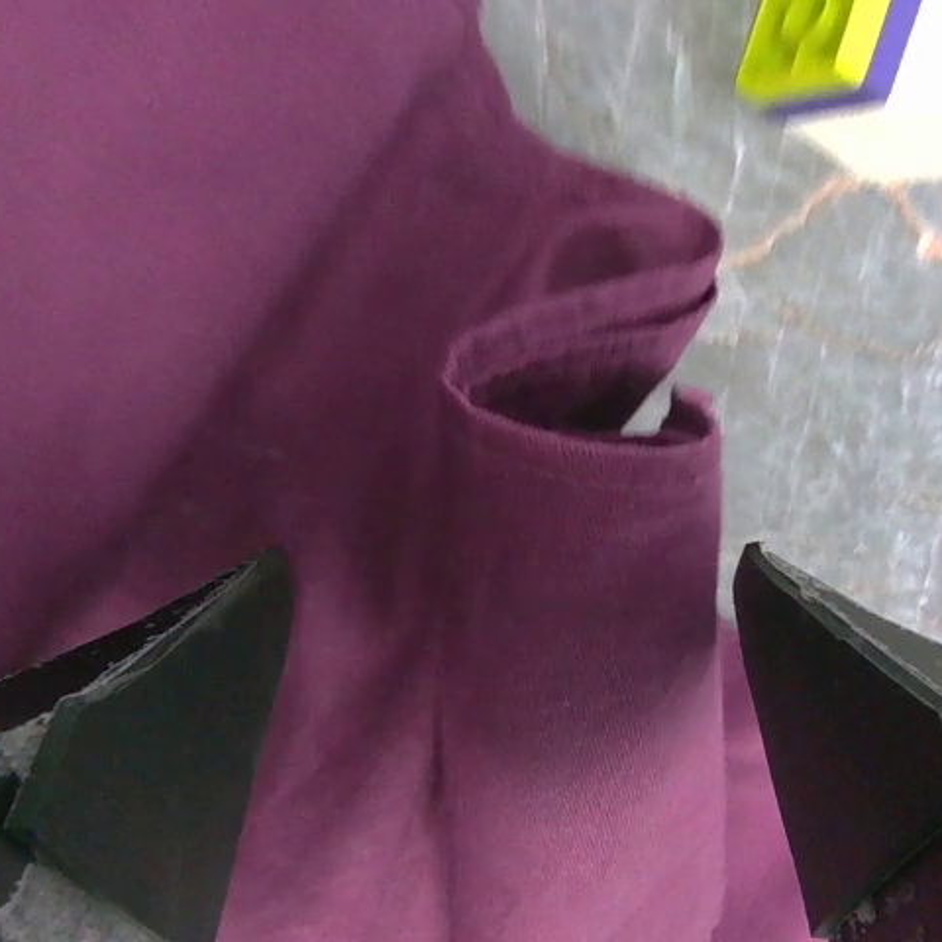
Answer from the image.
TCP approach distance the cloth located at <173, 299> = 3.8 cm.
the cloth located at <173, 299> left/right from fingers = 6.0 cm to the left.
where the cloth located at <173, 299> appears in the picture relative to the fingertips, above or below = Above.
